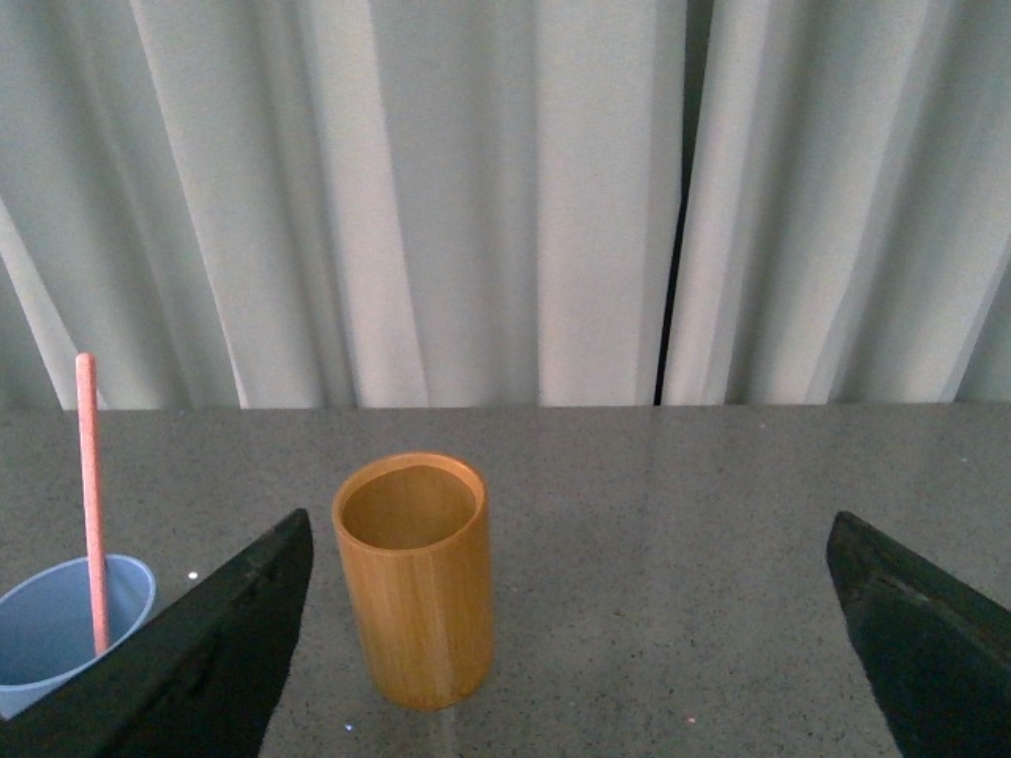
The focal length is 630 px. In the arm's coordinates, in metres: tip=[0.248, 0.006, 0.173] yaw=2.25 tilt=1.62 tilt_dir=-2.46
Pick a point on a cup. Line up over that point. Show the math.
Cup: at (413, 509)
Going straight down, the gripper lands: below the picture
Offset right in the picture ≈ -0.068 m
Offset up in the picture ≈ 0.221 m
Picture right, in the arm's axes = (cos(yaw), sin(yaw)) = (cos(2.25), sin(2.25)) = (-0.628, 0.778)
Picture up, in the arm's axes = (-sin(yaw), cos(yaw)) = (-0.778, -0.628)
Move = offset right × picture right + offset up × picture up = -0.068 × (-0.628, 0.778) + 0.221 × (-0.778, -0.628) = (-0.129, -0.192) m
New position = tip + move = (0.248, 0.006) + (-0.129, -0.192) = (0.119, -0.186) m
Distance to move = √((-0.129)² + (-0.192)²) = 0.231 m
Lined up to begin with (within 0.02 m)? 0.231 ≥ 0.02, so no
